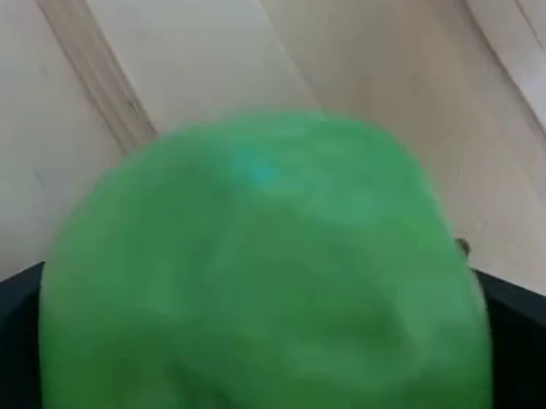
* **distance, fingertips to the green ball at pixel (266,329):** 4.3 cm.
